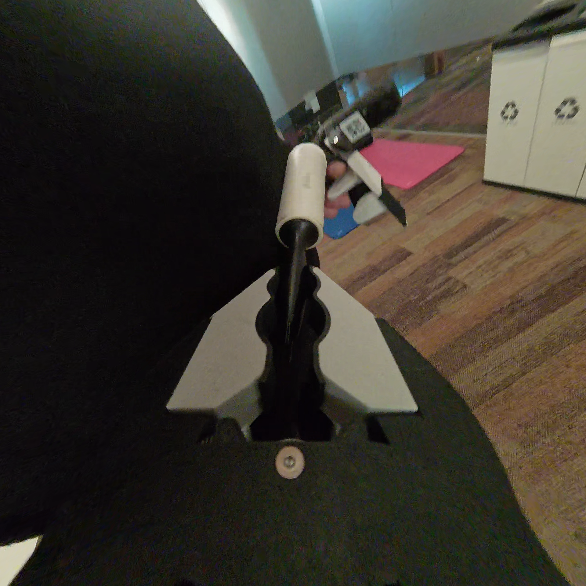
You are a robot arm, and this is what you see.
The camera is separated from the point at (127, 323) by 15.0 centimetres.
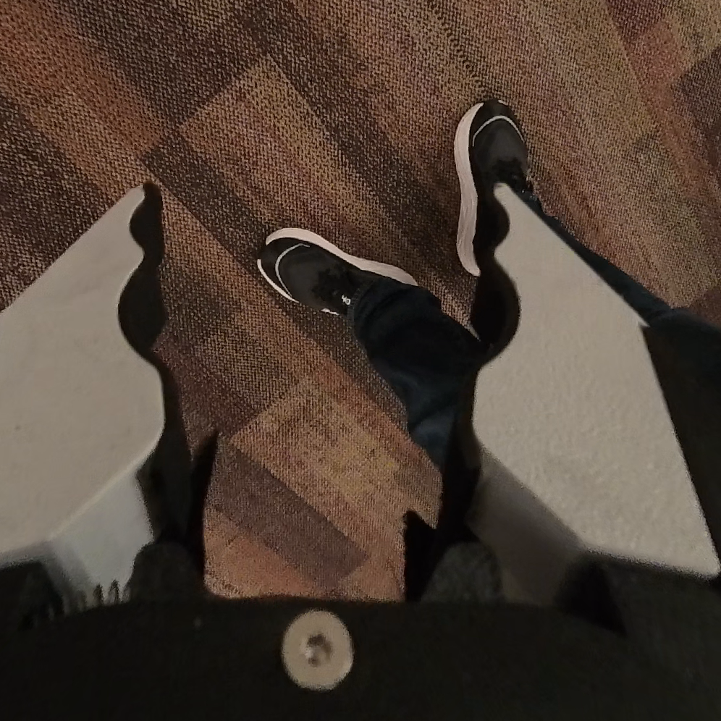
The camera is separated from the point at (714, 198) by 121.5 centimetres.
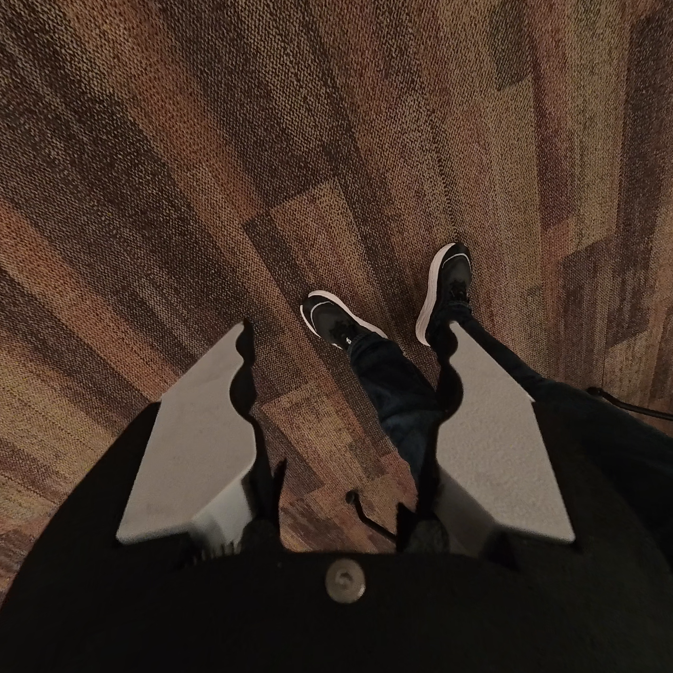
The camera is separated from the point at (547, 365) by 123.8 centimetres.
